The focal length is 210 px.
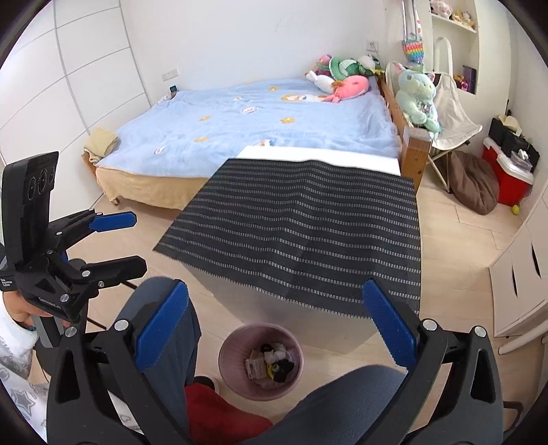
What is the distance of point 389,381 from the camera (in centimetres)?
16.5

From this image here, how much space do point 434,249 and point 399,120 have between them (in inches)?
23.06

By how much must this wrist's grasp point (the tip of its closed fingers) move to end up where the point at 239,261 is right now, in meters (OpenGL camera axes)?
(-0.050, -0.020, -0.169)

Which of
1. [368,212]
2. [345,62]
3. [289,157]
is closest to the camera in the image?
[368,212]

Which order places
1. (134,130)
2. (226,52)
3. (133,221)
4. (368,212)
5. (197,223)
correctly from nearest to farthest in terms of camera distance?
1. (133,221)
2. (368,212)
3. (197,223)
4. (134,130)
5. (226,52)

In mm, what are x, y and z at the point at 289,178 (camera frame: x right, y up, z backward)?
(31, 86, -413)

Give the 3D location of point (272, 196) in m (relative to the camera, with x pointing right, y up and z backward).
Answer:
(-0.003, 0.047, -0.384)

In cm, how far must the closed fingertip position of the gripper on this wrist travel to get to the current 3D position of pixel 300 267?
15.2

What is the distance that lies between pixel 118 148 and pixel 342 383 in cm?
164.8

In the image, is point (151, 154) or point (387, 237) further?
point (151, 154)

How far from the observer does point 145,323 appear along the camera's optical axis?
6.7 cm

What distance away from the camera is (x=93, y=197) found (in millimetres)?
1481

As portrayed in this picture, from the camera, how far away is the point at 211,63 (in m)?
1.42

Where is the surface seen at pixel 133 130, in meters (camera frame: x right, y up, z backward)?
(-1.010, 0.661, -1.170)

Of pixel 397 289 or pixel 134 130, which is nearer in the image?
pixel 397 289

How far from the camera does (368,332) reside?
0.34 m

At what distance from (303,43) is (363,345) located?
70.00 inches

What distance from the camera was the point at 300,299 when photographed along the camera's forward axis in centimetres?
24.6

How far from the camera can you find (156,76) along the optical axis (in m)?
1.61

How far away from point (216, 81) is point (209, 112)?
2.367 feet

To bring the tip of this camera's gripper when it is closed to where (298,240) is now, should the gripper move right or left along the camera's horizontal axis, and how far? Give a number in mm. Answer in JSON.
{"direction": "right", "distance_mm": 34}

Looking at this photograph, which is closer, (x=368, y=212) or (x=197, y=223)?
(x=368, y=212)

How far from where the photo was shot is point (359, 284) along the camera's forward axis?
24.2cm

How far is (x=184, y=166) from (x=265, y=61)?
1218 millimetres

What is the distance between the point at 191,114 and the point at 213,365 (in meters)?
1.41

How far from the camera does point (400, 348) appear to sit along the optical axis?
0.06 meters

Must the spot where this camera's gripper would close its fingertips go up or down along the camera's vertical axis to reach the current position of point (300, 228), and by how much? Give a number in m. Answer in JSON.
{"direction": "up", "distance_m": 0.026}
